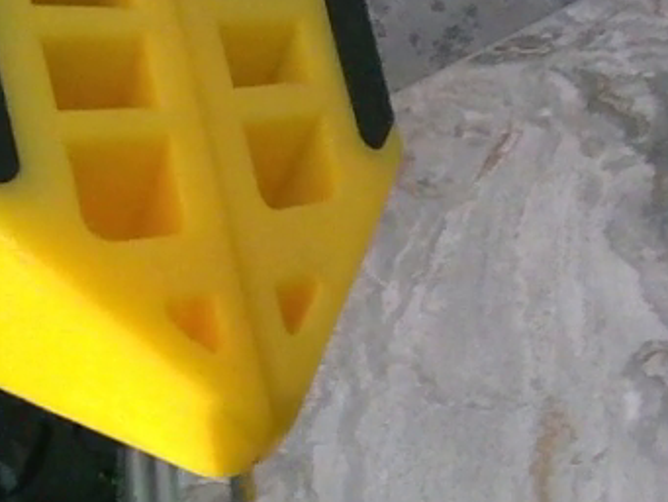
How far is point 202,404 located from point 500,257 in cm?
41.3

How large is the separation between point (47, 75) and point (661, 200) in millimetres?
435

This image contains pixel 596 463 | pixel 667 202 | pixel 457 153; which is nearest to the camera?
pixel 596 463

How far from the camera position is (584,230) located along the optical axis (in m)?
0.457

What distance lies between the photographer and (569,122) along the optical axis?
0.521 meters

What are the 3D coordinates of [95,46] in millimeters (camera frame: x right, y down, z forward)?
(-24, -20, 76)

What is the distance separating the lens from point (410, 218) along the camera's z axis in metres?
0.522

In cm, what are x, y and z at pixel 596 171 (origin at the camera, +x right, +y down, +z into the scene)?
(16.4, -4.9, 48.2)

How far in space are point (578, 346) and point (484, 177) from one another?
0.151 m

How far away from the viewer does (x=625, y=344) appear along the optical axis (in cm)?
39.9

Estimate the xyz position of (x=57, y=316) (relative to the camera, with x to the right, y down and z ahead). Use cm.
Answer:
(-2.6, 0.6, 7.1)

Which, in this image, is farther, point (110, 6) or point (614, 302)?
point (614, 302)

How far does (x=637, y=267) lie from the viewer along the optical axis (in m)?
0.426

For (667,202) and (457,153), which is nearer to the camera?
(667,202)

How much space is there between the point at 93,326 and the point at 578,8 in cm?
59.5

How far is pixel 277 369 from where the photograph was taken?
0.254ft

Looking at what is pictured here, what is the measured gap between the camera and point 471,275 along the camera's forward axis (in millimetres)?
469

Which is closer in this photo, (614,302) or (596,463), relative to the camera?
(596,463)

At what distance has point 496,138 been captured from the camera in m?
0.539

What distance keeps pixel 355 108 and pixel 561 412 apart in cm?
33.4

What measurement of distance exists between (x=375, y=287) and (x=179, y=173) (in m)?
0.421

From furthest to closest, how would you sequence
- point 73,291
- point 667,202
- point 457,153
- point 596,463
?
point 457,153, point 667,202, point 596,463, point 73,291

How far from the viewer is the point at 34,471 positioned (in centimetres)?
40.8
